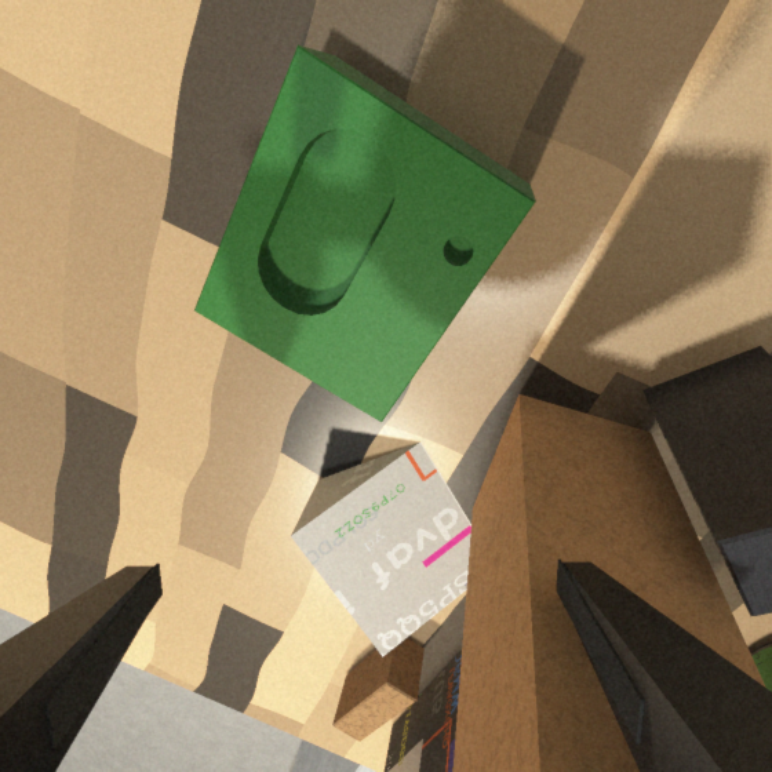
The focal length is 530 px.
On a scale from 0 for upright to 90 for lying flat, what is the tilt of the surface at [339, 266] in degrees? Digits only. 90
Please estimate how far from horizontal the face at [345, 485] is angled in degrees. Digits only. 90
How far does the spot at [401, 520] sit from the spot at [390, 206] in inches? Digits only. 5
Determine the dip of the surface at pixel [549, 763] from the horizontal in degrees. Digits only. 90
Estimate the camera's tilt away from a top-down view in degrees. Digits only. 30
